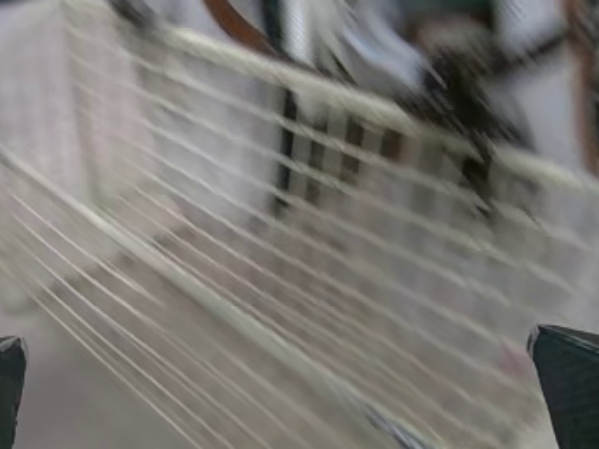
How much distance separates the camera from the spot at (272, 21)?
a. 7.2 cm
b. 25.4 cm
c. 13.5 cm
b.
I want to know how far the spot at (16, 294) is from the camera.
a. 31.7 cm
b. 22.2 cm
a.
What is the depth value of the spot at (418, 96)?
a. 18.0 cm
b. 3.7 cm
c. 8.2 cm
a.
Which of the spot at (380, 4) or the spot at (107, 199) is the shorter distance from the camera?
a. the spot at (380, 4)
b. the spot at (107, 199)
a.
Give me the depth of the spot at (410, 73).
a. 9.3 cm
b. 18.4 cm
b.
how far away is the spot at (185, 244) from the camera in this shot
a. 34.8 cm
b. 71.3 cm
a.
